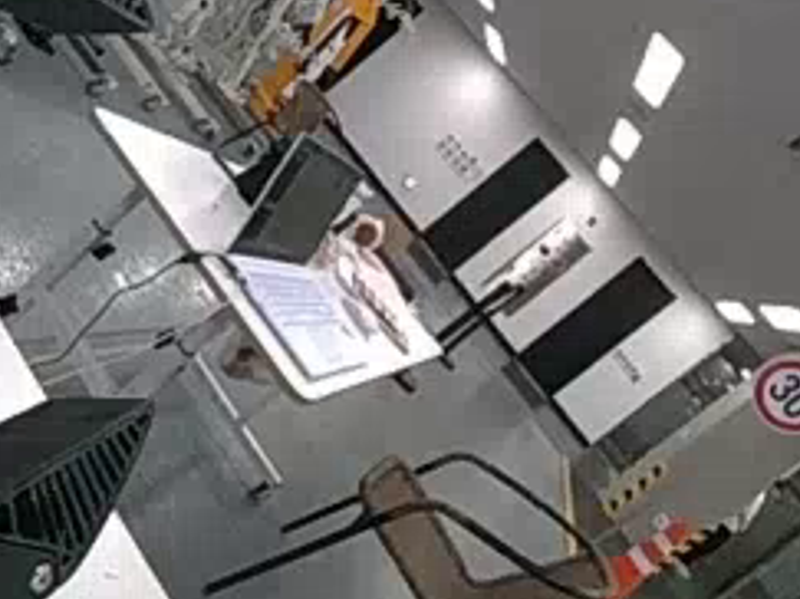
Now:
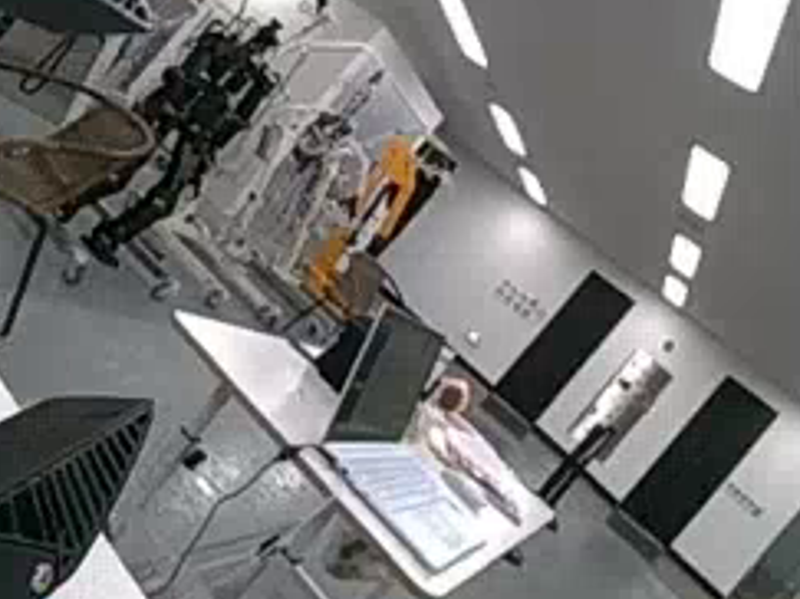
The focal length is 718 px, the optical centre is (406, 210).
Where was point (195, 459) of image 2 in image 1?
[104, 250]
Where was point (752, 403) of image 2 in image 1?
[654, 284]
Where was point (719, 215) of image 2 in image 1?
[665, 105]
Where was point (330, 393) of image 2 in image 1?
[246, 210]
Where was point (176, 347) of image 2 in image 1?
[99, 146]
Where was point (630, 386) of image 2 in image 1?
[549, 252]
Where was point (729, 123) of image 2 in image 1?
[693, 15]
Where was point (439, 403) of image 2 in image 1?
[354, 237]
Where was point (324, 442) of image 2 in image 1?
[228, 253]
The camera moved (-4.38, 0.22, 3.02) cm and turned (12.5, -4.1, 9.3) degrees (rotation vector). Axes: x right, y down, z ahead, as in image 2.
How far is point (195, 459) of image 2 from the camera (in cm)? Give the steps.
Same point in image 1: (104, 250)
Lens distortion: small
Without the rotation = (104, 250) rotated by (-12.5, 4.1, -9.3) degrees = (174, 454)
Parallax in x = 174 - 195 = -21 px
Pixels from centre = 174 - 406 = -232 px
Depth = (focal length * move right - pixels from centre * move ahead) / parallax = (718 * (-4.38) - (-232) * 3.02) / (-21) = (-3144.84 - (-700.64)) / (-21) = -2444.2 / (-21) = 116.4 cm
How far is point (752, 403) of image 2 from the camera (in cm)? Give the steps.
Same point in image 1: (654, 284)
Lens distortion: small
Without the rotation = (654, 284) rotated by (-12.5, 4.1, -9.3) degrees = (748, 403)
Parallax in x = 748 - 752 = -4 px, too small to triangulate
Estimated depth: about 832.8 cm
